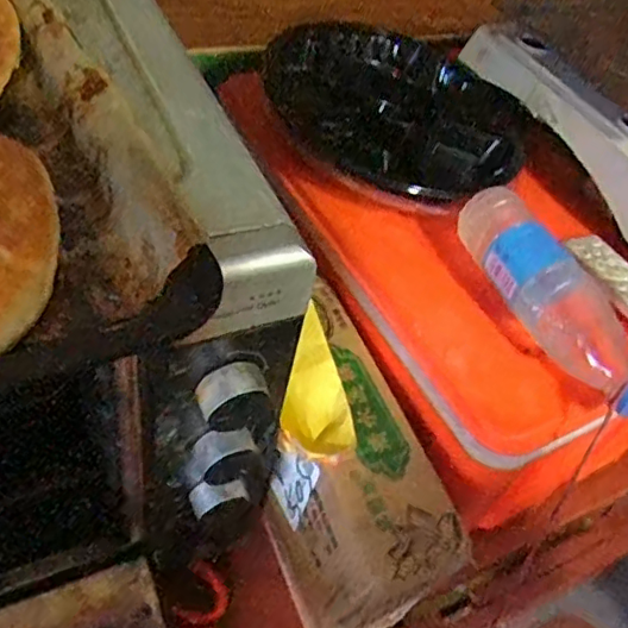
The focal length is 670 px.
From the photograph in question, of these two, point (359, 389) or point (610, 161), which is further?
point (610, 161)

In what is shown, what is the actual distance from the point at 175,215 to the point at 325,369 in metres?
0.244

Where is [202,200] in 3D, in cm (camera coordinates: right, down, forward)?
(-5.7, -5.9, 34.6)

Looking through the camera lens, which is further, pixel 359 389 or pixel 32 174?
pixel 359 389

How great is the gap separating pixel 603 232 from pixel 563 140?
0.328 ft

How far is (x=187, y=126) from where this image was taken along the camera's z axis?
0.381 metres

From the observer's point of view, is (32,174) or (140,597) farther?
(140,597)

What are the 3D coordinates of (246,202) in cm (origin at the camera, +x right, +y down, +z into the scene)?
(-3.5, -5.8, 34.8)

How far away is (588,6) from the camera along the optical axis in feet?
2.140

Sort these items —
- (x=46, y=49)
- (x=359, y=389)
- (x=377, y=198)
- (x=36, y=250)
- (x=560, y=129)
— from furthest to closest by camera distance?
1. (x=560, y=129)
2. (x=377, y=198)
3. (x=359, y=389)
4. (x=46, y=49)
5. (x=36, y=250)

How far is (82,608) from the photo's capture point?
511 mm

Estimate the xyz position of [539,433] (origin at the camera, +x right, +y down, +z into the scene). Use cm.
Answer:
(15.7, 8.3, 46.1)

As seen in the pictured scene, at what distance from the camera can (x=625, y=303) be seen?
21.18 inches

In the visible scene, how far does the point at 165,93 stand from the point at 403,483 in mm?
297

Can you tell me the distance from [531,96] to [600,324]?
30.6 centimetres

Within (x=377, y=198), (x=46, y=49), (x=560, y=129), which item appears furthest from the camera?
(x=560, y=129)

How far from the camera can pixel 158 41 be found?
17.38 inches

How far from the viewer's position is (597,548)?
0.740 meters

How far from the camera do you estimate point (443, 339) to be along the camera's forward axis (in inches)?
19.47

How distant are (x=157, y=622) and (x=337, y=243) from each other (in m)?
0.332

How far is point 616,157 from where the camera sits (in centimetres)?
59.7

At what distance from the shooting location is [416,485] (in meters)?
0.460

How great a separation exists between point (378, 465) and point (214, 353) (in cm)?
16.0
